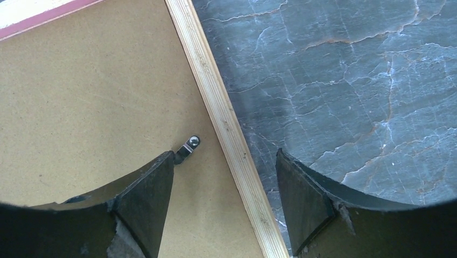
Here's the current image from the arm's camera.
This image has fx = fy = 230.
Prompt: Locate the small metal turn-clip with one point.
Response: column 190, row 144

